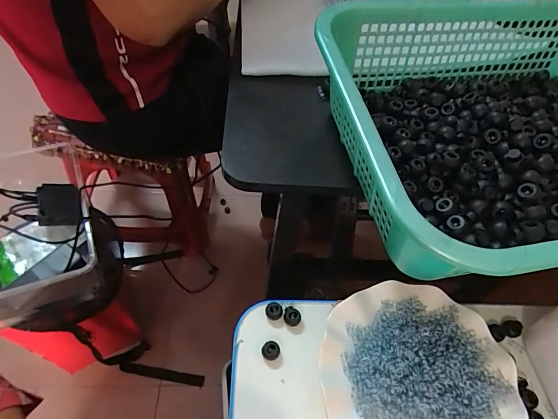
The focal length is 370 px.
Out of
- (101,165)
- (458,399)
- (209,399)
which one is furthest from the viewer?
(209,399)

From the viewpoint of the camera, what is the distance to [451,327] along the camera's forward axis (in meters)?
0.368

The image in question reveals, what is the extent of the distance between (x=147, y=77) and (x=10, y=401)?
514 millimetres

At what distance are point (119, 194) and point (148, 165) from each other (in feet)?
1.698

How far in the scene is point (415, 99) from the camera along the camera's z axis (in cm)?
40.8

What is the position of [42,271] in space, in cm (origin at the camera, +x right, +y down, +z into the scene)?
(-43.1, 11.3, 67.3)

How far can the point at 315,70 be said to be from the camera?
0.458m

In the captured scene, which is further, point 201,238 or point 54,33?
point 201,238

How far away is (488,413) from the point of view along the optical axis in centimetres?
32.8

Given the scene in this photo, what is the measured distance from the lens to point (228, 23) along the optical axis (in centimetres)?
71.1

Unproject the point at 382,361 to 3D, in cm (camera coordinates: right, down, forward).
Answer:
(9.7, 14.2, 34.7)

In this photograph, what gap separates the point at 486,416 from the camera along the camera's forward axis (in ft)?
1.075

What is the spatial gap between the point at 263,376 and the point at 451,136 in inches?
11.54

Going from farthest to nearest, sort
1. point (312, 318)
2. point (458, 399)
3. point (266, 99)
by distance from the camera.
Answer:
point (266, 99)
point (312, 318)
point (458, 399)

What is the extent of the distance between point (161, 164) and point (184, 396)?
0.578m

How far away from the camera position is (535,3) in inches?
16.08

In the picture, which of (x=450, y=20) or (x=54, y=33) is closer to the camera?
(x=450, y=20)

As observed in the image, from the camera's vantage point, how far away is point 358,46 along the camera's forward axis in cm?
39.7

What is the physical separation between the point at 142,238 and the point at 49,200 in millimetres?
314

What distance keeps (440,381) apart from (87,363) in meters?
0.886

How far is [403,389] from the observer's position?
1.093 feet

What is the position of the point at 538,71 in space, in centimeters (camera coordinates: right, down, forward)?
(32.9, -17.5, 46.9)
